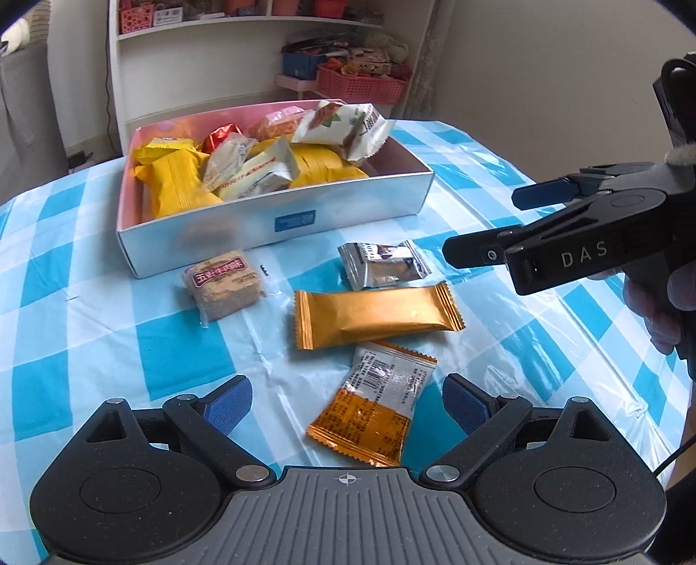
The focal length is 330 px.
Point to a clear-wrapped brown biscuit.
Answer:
(224,283)

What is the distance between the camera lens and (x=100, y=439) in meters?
0.065

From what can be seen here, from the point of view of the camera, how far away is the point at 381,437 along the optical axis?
15.8cm

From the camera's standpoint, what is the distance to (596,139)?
624 mm

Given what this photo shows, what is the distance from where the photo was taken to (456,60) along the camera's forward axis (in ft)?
2.809

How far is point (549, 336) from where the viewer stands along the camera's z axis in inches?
8.79

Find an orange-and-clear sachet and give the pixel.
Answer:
(374,407)

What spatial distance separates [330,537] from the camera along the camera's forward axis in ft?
0.143

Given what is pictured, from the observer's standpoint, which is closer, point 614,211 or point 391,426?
point 614,211

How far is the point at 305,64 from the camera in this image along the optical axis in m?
0.940

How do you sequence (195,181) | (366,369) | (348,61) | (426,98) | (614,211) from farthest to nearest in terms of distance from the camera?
1. (426,98)
2. (348,61)
3. (195,181)
4. (366,369)
5. (614,211)

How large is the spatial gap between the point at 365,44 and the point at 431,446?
1.270 meters

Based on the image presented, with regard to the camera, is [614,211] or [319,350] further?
[319,350]

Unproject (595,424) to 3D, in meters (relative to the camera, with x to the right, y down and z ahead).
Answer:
(0.070, 0.035, 0.068)

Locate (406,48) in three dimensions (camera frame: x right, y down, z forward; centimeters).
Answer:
(20.2, -88.3, 87.2)

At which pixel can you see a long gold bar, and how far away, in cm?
(374, 315), 19.5 cm

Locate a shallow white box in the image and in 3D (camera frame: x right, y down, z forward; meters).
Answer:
[279,222], at (-0.050, -0.055, 0.222)

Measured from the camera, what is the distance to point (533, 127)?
775 mm

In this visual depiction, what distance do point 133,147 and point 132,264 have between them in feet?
0.481

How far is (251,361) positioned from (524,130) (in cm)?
104.2

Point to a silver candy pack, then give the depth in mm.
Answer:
(385, 264), 215 mm

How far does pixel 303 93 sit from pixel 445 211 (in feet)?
3.657
